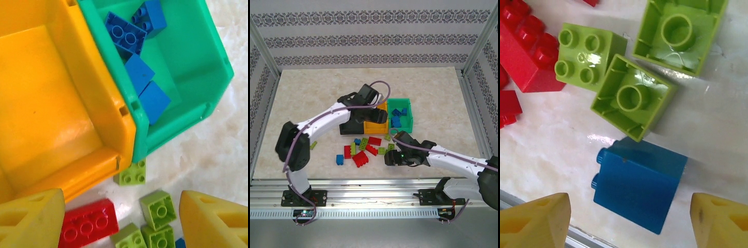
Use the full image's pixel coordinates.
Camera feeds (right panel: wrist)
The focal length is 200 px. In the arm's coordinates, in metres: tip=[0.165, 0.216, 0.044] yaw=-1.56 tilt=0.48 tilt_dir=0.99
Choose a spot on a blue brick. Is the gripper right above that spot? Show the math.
Blue brick: at (637, 183)
Where the gripper would land: (634, 198)
Gap right in the image ≈ 0.002 m
Gap up in the image ≈ 0.007 m
Image right, in the arm's axes = (cos(yaw), sin(yaw)) = (cos(-1.56), sin(-1.56)) = (0.011, -1.000)
Image up, in the arm's axes = (-sin(yaw), cos(yaw)) = (1.000, 0.011)
Move = gap right × image right + gap up × image up = 0.002 × (0.011, -1.000) + 0.007 × (1.000, 0.011) = (0.007, -0.002) m
New position = tip + move = (0.165, 0.216) + (0.007, -0.002) = (0.172, 0.214) m
Distance to move = √(0.007² + (-0.002)²) = 0.007 m
Lined up (within 0.02 m)? 0.007 < 0.02, so yes
